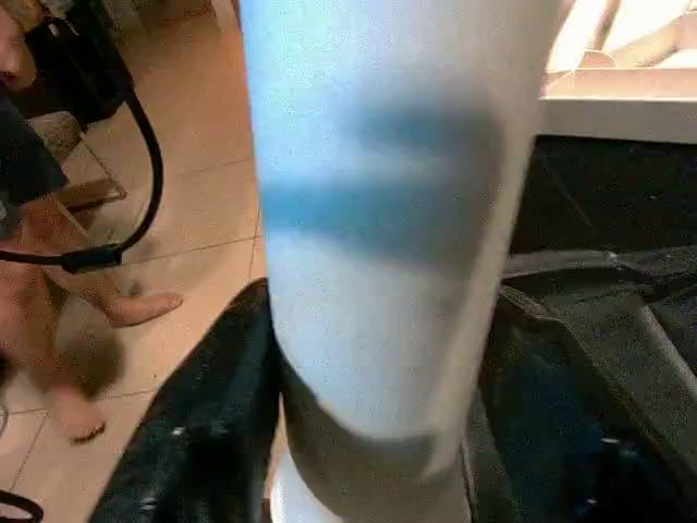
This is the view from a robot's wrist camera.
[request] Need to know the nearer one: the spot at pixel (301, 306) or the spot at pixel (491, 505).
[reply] The spot at pixel (301, 306)
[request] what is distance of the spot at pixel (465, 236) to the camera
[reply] 62 mm
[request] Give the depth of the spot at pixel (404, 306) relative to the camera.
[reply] 65 mm
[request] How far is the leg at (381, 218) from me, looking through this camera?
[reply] 58 mm
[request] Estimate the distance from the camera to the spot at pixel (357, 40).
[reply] 49 mm
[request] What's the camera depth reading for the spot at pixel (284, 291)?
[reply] 72 mm
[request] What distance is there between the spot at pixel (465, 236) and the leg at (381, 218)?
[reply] 13 mm
